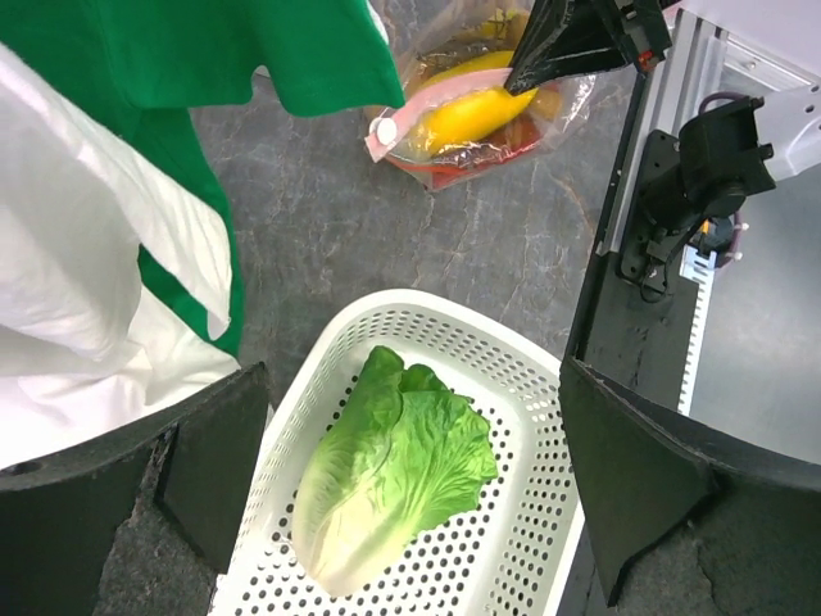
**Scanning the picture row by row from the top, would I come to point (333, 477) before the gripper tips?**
No.

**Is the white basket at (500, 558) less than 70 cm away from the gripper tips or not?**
Yes.

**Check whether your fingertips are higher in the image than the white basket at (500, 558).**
Yes.

